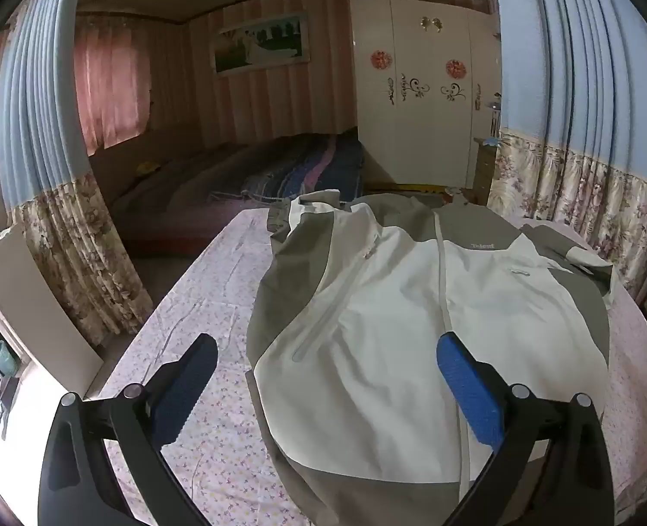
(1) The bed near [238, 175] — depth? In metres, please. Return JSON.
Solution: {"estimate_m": 1.71}
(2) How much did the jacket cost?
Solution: The photo can't tell me what was paid for it.
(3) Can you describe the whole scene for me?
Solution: Two black gripper jaws, one with a blue pad, reach in from the bottom towards a garment laid out on a flowery surface. Behind it, blue curtains with floral lower parts are drawn aside to reveal a dim sleeping area. There is a bed with dark covers, a pink-curtained window, a framed picture on a striped wall and white cabinet doors with decorations.
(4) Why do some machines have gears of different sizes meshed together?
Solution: Meshing different-sized gears lets a machine trade speed for turning force, or the other way round.
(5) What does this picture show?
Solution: A white and grey-green jacket lies spread out on a pale floral cloth in front of a gripper's two dark jaws, with a curtained bedroom behind it.
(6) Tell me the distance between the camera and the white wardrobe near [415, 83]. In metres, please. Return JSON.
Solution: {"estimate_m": 2.00}
